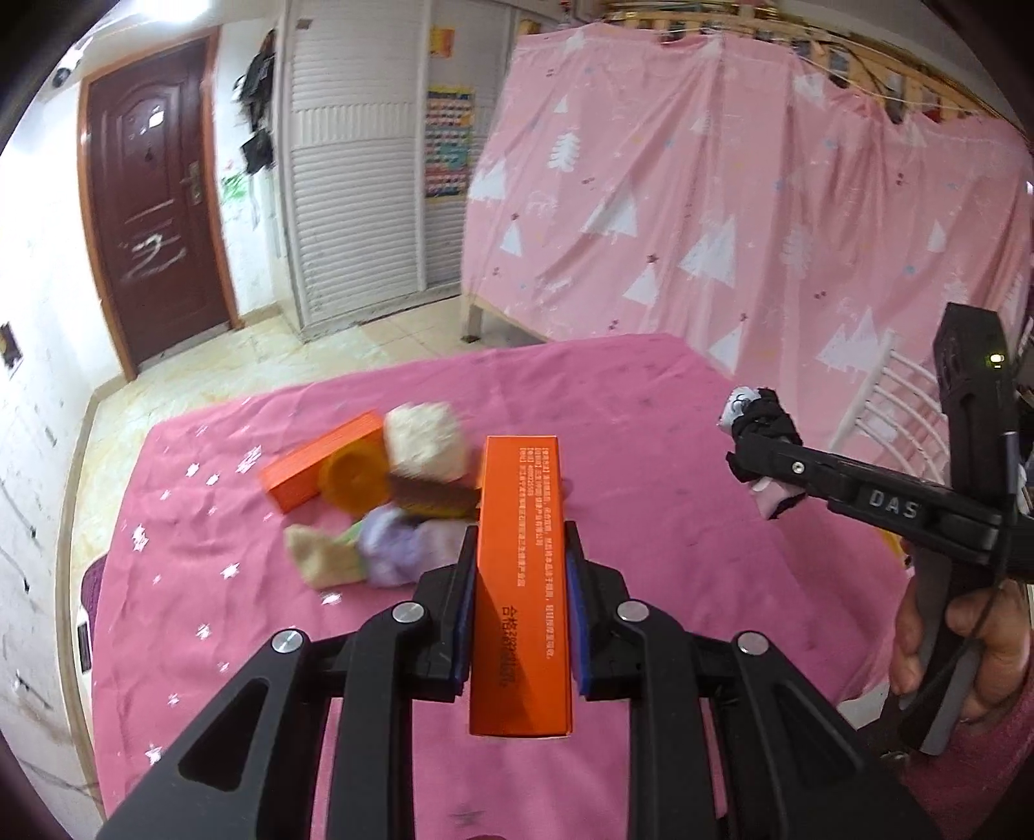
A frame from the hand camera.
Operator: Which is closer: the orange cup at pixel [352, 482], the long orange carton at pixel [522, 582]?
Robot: The long orange carton.
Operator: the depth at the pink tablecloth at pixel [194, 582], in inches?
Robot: 6.4 inches.
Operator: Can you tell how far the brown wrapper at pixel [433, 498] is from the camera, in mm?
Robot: 184 millimeters.
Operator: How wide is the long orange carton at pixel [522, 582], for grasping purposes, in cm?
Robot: 2.2 centimeters.
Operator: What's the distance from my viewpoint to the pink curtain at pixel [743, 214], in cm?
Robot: 84.9 centimeters.
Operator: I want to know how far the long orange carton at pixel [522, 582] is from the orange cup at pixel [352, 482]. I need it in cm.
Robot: 14.9 centimeters.
